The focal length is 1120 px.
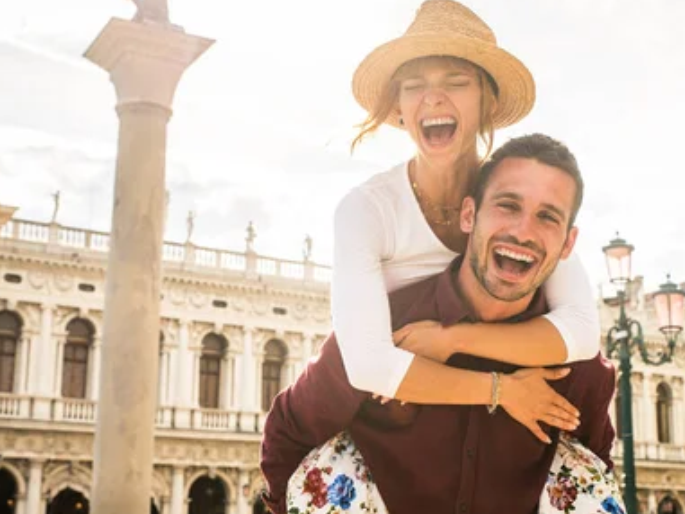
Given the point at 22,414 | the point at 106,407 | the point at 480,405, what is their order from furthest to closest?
1. the point at 22,414
2. the point at 106,407
3. the point at 480,405

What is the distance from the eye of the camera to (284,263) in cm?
3345

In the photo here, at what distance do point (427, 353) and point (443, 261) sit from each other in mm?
281

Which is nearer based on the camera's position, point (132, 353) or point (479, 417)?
point (479, 417)

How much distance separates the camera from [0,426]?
28.2 m

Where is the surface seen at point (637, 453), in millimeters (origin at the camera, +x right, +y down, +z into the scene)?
(9939, 6635, 37449)

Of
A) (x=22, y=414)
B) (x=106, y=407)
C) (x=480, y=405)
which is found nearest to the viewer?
(x=480, y=405)

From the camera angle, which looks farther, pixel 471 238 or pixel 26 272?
pixel 26 272

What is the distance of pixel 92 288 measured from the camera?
3046 cm

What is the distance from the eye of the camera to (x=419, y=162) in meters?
2.57

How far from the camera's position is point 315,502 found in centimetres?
232

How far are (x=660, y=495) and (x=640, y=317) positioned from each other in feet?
20.1

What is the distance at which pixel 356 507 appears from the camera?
7.56 ft

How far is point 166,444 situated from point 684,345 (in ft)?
62.0

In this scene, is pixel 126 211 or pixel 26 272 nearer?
pixel 126 211

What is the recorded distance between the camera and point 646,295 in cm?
4380

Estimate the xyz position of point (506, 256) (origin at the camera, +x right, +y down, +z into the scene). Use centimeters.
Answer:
(35, 0, 236)

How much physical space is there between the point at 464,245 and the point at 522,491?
0.57m

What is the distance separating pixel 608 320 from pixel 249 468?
44.7 feet

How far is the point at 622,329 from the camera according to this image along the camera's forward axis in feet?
42.4

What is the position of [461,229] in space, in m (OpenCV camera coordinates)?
(0.27, -0.06, 2.53)

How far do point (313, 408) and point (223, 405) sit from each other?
2978 cm

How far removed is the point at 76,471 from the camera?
2895cm
